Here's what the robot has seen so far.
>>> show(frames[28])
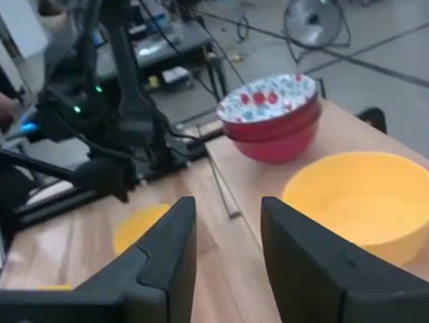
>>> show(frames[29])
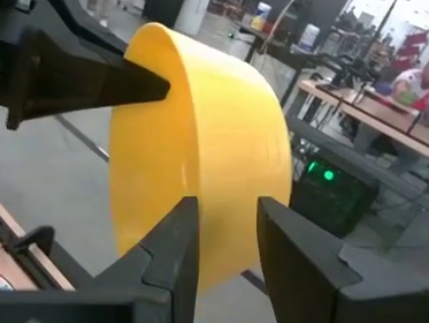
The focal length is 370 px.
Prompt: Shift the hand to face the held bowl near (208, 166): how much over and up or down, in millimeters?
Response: left by 6 mm; up by 9 mm

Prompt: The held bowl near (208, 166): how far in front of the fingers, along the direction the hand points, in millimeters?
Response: 10 mm

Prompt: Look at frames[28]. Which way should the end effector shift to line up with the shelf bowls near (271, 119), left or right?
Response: right

